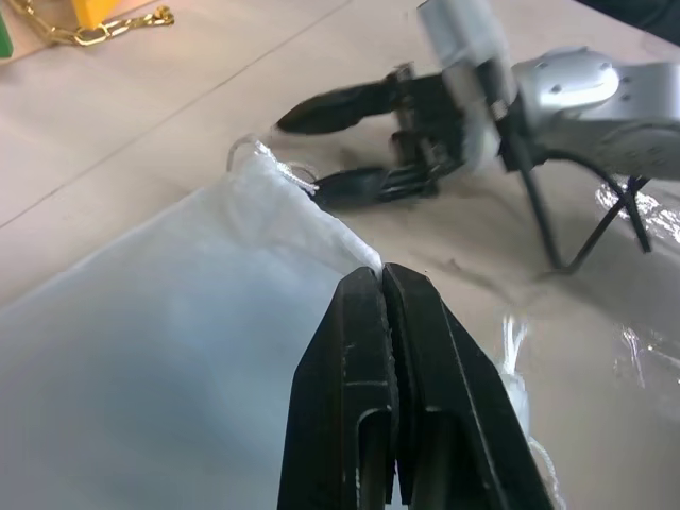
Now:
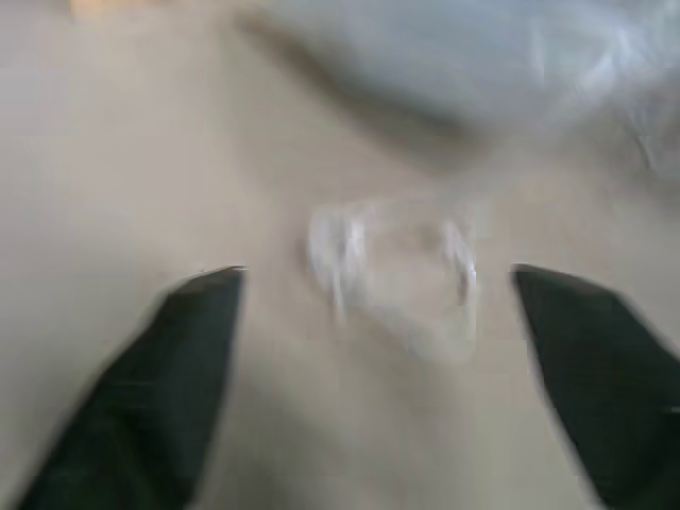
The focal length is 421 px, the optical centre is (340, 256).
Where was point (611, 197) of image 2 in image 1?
[462, 268]
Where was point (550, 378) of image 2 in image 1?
on the gripper
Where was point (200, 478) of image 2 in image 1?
on the gripper
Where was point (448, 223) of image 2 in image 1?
hidden
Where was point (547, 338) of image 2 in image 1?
on the gripper
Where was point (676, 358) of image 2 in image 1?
on the gripper
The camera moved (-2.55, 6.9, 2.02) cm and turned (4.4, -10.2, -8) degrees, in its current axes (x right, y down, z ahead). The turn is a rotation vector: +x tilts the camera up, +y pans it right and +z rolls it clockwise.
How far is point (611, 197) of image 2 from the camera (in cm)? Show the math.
Match in image 1: (462, 268)
Lens distortion: small
Without the rotation = (462, 268) rotated by (-4.4, 10.2, 8) degrees = (544, 326)
Disparity in y = 326 - 197 = 129 px
Pixels from centre = 326 - 256 = 70 px
Depth = (focal length * move down - pixels from centre * move ahead) / disparity = (421 * 6.9 - 70 * 2.02) / 129 = (2904.9 - 141.4) / 129 = 2763.5 / 129 = 21.4 cm
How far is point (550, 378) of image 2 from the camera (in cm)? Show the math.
Match in image 1: it moves with the camera, so can't triangulate
Depth ≈ 8.2 cm
